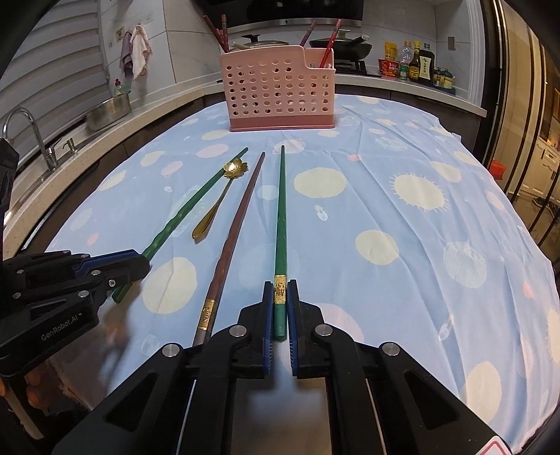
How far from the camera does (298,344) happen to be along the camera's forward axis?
0.074 metres

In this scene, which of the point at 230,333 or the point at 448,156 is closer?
the point at 230,333

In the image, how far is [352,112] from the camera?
401mm

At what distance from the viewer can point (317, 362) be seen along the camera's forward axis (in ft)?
0.216

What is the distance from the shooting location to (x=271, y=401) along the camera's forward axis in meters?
0.084

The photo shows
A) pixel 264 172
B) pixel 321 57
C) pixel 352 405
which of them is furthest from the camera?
pixel 321 57

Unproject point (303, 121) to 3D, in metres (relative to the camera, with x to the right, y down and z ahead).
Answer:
(0.038, -0.189, 0.325)

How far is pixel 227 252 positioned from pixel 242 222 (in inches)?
1.25

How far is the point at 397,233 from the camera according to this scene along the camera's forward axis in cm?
15.4

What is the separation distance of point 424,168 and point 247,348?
0.911 feet

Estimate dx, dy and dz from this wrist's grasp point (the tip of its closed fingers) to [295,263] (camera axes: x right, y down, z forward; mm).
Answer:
(8, -18, 14)

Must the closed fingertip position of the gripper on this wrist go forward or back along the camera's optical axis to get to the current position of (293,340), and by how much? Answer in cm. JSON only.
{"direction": "back", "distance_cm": 5.2}

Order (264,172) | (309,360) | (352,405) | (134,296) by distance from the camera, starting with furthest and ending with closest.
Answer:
(264,172) → (134,296) → (309,360) → (352,405)

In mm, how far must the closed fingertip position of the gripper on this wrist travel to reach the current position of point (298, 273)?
18

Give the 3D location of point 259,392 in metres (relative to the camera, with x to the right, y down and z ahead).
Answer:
(-0.011, 0.078, 0.087)

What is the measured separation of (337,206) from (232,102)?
0.272m

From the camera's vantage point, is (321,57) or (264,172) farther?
(321,57)

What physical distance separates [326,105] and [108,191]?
377 mm

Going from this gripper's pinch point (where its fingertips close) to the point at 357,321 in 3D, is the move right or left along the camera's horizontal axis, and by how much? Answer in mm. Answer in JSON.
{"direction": "right", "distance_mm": 42}

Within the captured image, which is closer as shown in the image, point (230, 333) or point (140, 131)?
point (230, 333)

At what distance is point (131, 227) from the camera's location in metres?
0.186

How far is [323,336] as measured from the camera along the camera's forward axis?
0.075m

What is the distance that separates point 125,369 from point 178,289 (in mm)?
70

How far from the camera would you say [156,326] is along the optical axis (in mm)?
114

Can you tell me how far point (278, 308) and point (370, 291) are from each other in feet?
0.188

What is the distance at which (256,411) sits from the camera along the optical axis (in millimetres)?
80

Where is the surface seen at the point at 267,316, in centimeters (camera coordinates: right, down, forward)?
(-0.6, 3.6, 9.2)
